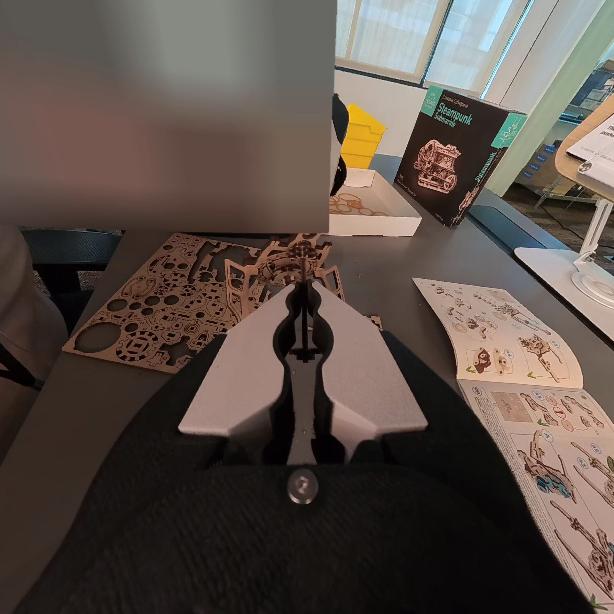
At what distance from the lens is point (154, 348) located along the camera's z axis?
0.213 metres

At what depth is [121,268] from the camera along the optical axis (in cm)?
27.2

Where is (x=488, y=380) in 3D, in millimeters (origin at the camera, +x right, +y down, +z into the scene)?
(177, 72, 251)

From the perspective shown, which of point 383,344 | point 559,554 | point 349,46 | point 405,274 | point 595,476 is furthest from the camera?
point 349,46

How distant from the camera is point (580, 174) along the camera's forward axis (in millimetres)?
351

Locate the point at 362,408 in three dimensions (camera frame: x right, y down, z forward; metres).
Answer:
(0.015, 0.027, 0.069)

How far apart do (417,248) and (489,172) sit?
6.56 inches

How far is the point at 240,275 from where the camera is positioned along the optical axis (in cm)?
29.1

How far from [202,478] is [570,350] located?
14.89 inches

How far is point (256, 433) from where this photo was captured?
0.068 meters

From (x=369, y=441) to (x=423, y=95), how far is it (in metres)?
3.446

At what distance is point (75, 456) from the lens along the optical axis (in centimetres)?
15.9

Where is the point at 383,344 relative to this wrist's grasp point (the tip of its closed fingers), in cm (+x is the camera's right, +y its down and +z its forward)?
(2.9, 2.6, -6.2)

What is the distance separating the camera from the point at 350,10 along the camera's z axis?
208.0cm

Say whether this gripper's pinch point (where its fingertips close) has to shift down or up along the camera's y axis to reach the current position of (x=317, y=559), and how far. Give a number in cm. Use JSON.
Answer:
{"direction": "down", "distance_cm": 5.4}

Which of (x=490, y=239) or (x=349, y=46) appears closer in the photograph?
(x=490, y=239)

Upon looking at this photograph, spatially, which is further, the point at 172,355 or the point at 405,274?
the point at 405,274

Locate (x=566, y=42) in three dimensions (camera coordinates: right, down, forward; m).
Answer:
(2.143, -2.186, 2.125)

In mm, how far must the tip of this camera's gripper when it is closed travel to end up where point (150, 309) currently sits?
170

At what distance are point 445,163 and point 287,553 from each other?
1.847 feet

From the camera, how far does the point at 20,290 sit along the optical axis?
9.68 inches

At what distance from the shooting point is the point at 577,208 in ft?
10.371

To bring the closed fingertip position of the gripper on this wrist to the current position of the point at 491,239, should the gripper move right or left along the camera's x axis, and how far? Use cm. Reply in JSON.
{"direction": "right", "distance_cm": 34.0}

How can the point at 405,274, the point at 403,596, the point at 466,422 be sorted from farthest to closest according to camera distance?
1. the point at 405,274
2. the point at 466,422
3. the point at 403,596

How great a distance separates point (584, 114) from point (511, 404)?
3.973m

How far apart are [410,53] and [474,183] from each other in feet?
9.615

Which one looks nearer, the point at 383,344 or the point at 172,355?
the point at 383,344
